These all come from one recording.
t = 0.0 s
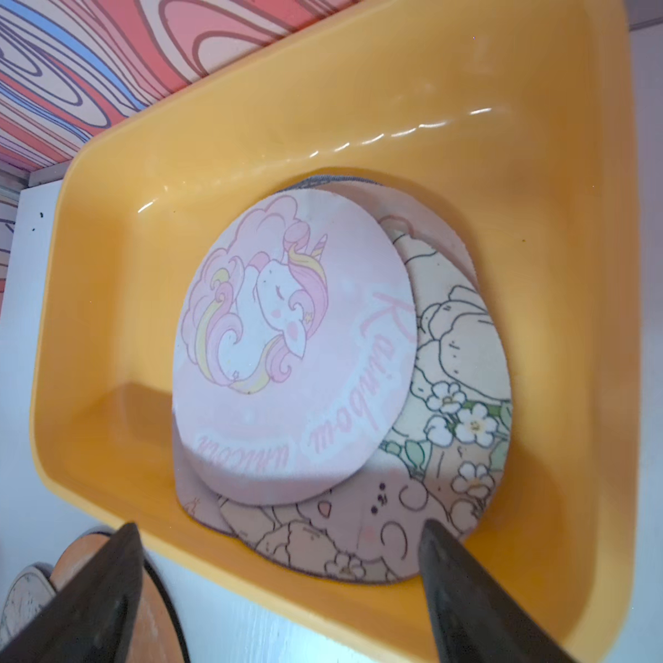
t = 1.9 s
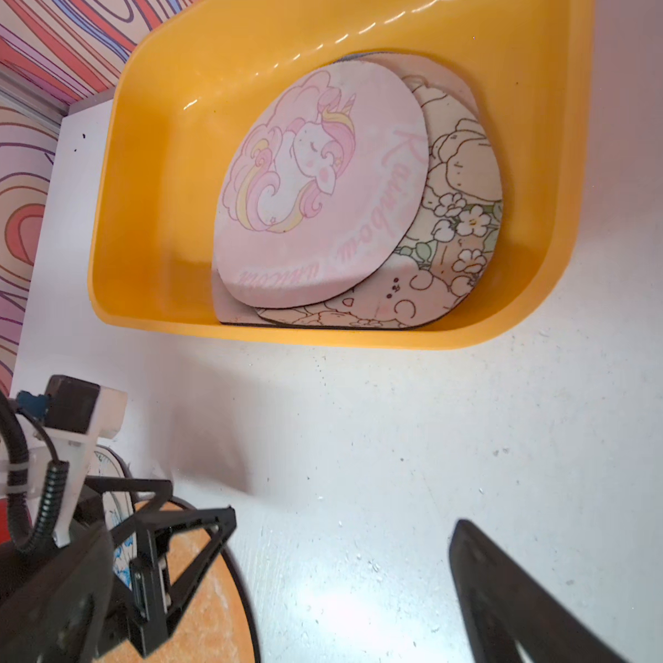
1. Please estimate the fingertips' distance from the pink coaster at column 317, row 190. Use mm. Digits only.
227
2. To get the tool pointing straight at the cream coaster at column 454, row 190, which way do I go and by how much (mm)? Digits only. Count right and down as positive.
+98, -59
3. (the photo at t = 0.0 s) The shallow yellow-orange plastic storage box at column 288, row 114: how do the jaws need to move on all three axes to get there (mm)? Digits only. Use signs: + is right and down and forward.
-2, -97, +205
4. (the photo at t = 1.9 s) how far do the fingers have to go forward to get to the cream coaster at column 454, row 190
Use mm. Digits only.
174
